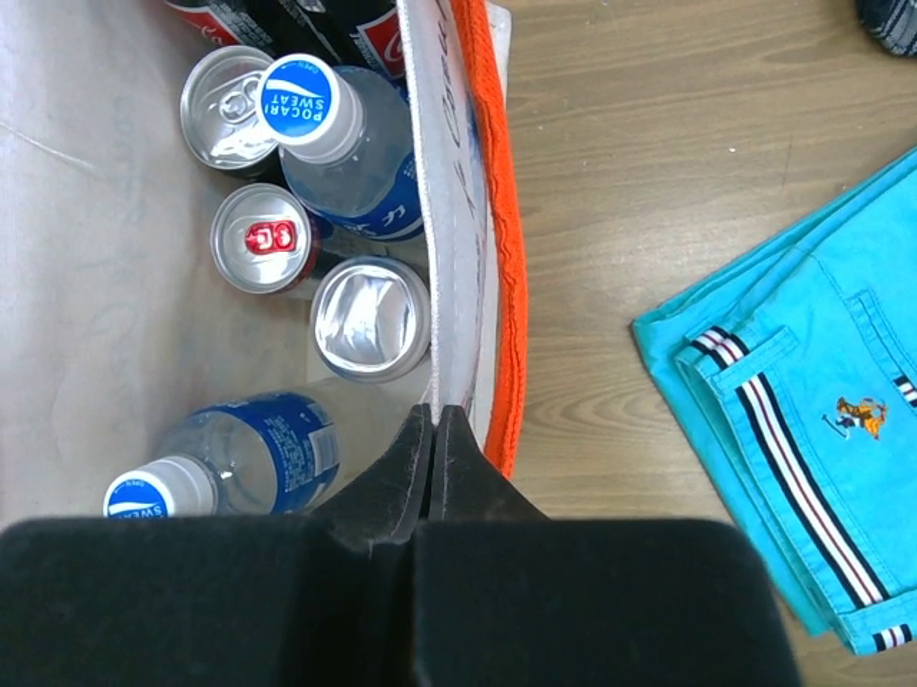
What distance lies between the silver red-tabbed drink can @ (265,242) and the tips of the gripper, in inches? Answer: About 6.2 in
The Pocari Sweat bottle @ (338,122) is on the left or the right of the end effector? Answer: Left
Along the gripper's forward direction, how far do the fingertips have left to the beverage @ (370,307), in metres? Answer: About 0.085 m
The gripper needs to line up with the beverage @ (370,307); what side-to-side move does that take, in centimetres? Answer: 3.2 cm left
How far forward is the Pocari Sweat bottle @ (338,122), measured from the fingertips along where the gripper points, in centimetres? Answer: About 9.2 cm
